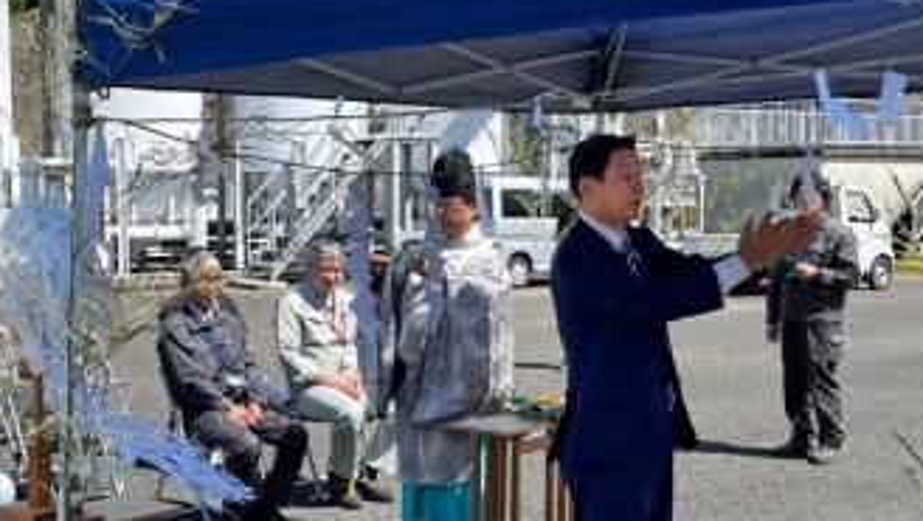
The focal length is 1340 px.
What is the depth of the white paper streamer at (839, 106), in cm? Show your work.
Opposite edges: (813, 74), (866, 137)
Real size ≈ 18.8 cm
Size in the image = √((866 - 813)² + (137 - 74)²) = 82 px
Distance from the camera = focal length × real size / size in the image = 1340 × 18.8 / 82 = 307.2 cm
